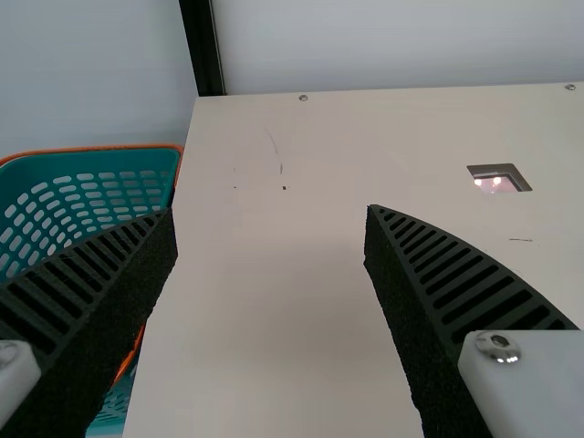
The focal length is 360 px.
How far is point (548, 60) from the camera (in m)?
0.598
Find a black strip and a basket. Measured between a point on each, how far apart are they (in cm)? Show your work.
Black strip: at (207, 70), depth: about 54.1 cm
Basket: at (64, 195), depth: about 58.4 cm
Offset in the image plane: about 31.1 cm
Depth offset = 58.4 - 54.1 = 4.3 cm
Total distance = sqrt(offset in the image plane^2 + depth offset^2) = sqrt(31.1^2 + 4.3^2) = 31.4 cm
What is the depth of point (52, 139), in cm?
66.0
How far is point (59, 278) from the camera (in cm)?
9.2
